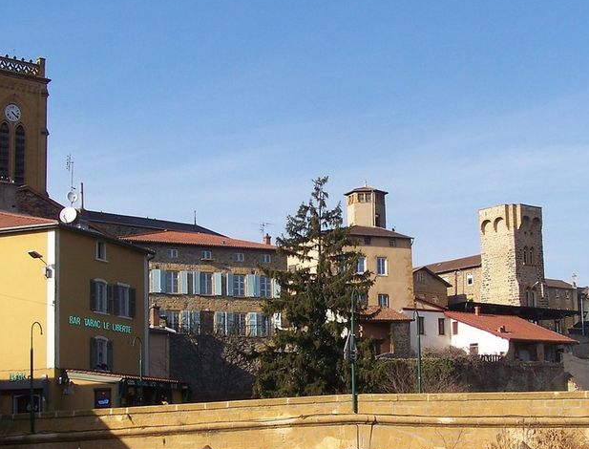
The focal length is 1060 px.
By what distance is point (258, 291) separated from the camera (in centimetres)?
6180

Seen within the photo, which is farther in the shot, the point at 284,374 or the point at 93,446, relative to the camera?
the point at 284,374

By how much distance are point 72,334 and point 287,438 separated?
1537 cm

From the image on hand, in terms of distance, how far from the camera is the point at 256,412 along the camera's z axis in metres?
29.1

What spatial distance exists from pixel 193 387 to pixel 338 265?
519 inches

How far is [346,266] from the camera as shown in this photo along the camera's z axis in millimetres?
45158

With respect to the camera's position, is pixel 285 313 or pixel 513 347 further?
pixel 513 347

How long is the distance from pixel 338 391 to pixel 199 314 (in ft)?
62.5

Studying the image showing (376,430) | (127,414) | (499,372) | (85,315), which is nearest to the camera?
(376,430)

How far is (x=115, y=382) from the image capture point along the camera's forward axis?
130ft

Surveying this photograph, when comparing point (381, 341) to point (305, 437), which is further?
point (381, 341)

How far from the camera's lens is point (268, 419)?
94.1ft

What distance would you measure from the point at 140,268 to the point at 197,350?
32.2 feet

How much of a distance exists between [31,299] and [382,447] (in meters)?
19.3

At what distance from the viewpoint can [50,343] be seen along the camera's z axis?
1575 inches

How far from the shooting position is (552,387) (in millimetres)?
61395

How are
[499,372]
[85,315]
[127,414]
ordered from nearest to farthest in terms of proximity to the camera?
1. [127,414]
2. [85,315]
3. [499,372]

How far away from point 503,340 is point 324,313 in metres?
22.8

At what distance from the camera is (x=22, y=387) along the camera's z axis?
3981 cm

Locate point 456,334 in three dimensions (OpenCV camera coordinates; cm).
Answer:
(998, 678, 6479)

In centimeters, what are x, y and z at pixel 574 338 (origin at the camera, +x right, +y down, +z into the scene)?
(1988, 810, 7472)

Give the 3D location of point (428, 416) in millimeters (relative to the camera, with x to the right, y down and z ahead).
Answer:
(3221, 4611, 25309)

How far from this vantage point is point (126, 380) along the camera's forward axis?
3964 centimetres
